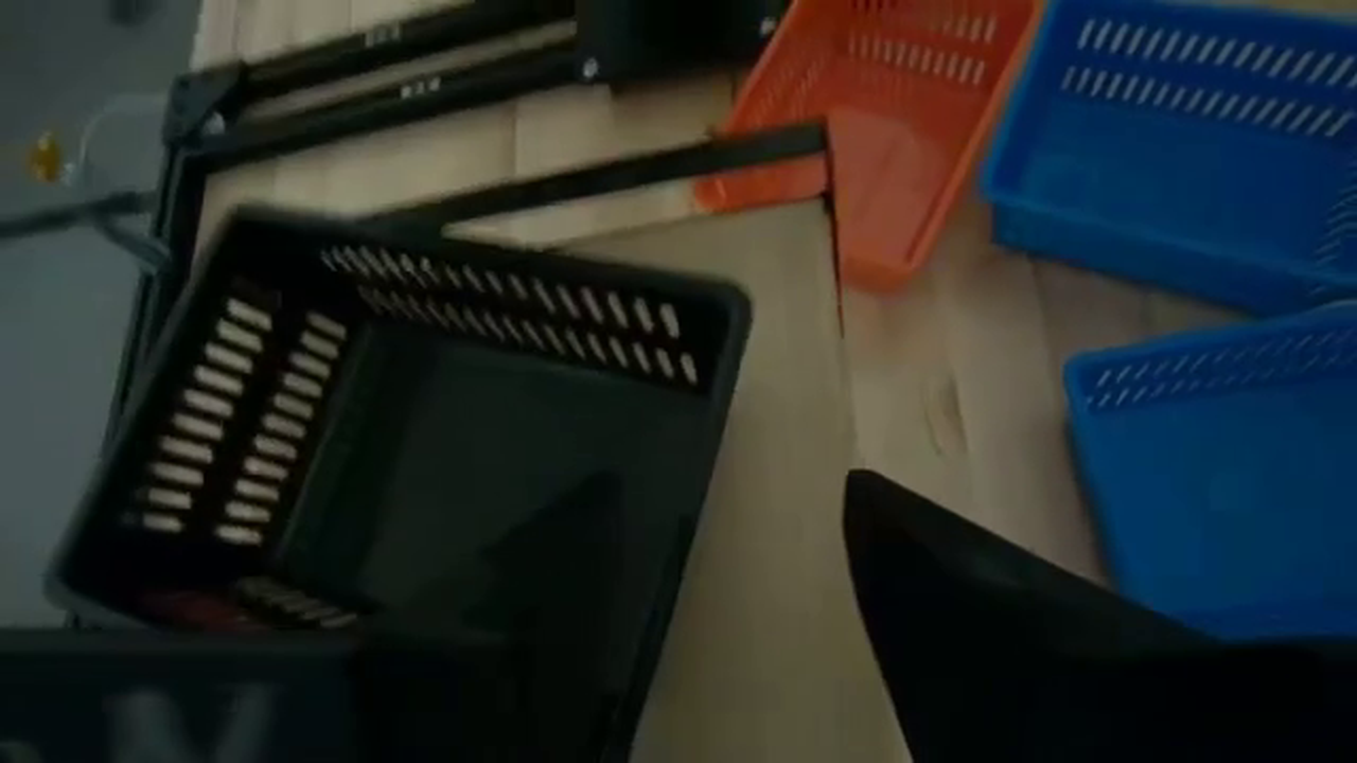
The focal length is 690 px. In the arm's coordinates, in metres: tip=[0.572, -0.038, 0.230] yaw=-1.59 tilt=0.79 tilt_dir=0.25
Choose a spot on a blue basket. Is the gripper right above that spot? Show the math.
Blue basket: pixel (1171, 170)
Where the gripper would land: (797, 568)
Gap right in the picture ≈ 0.172 m
Gap up in the picture ≈ 0.191 m
Picture right, in the arm's axes = (cos(yaw), sin(yaw)) = (cos(-1.59), sin(-1.59)) = (-0.019, -1.000)
Picture up, in the arm's axes = (-sin(yaw), cos(yaw)) = (1.000, -0.019)
Move = gap right × picture right + gap up × picture up = 0.172 × (-0.019, -1.000) + 0.191 × (1.000, -0.019) = (0.188, -0.176) m
Target = tip + move = (0.572, -0.038) + (0.188, -0.176) = (0.760, -0.214) m
Length of the move = √(0.188² + (-0.176)²) = 0.258 m
Lined up (within 0.02 m)? 0.258 ≥ 0.02, so no
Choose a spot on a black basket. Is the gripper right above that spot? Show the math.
Black basket: pixel (412, 399)
Where the gripper would land: (797, 568)
Gap right in the picture ≈ -0.116 m
Gap up in the picture ≈ 0.056 m
Picture right, in the arm's axes = (cos(yaw), sin(yaw)) = (cos(-1.59), sin(-1.59)) = (-0.019, -1.000)
Picture up, in the arm's axes = (-sin(yaw), cos(yaw)) = (1.000, -0.019)
Move = gap right × picture right + gap up × picture up = -0.116 × (-0.019, -1.000) + 0.056 × (1.000, -0.019) = (0.058, 0.115) m
Target = tip + move = (0.572, -0.038) + (0.058, 0.115) = (0.630, 0.077) m
Length of the move = √(0.058² + 0.115²) = 0.129 m
Lined up (within 0.02 m)? 0.129 ≥ 0.02, so no
